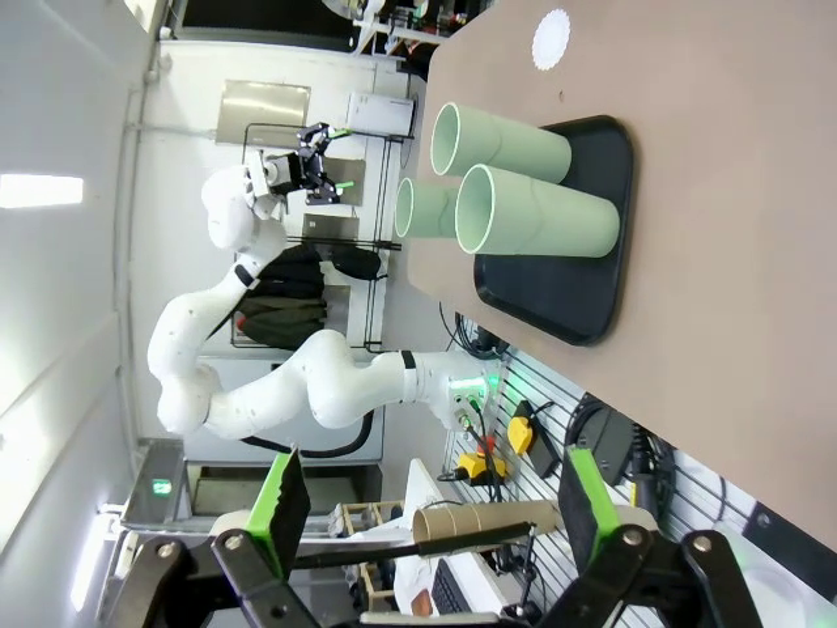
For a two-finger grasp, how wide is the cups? My estimate is 75mm.
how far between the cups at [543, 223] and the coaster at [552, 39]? Estimated: 342mm.
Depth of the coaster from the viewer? 566mm.
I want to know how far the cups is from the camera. It's about 432mm away.
